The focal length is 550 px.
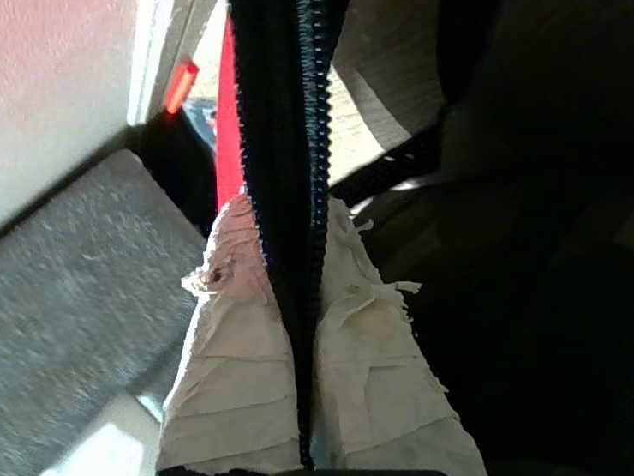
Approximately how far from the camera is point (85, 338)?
26.65 inches

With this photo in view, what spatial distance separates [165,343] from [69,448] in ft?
0.635

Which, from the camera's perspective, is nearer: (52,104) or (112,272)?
(52,104)

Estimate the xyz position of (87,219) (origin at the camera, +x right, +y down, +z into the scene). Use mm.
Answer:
(-299, -23, 688)

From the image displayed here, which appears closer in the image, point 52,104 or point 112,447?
point 52,104

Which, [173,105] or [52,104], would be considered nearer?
[52,104]

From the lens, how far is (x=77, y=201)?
2.253 feet

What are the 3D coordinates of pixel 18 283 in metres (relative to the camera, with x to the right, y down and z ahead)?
(-0.376, 0.058, 0.652)

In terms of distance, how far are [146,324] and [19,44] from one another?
0.482 metres

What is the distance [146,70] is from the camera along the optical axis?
514mm

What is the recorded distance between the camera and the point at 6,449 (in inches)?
25.08

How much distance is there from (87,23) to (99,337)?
1.509ft

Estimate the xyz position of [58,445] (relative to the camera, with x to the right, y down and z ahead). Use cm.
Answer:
(-33.0, 26.7, 66.6)

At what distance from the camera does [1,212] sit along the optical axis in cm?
57.3

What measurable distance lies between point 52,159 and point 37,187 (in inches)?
3.09

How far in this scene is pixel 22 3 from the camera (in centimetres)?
25.1

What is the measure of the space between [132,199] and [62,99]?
300 mm

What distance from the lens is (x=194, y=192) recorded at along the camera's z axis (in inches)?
31.07

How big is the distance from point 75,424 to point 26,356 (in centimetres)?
10.8

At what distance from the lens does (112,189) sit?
0.703m

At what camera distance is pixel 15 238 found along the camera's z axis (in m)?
0.658
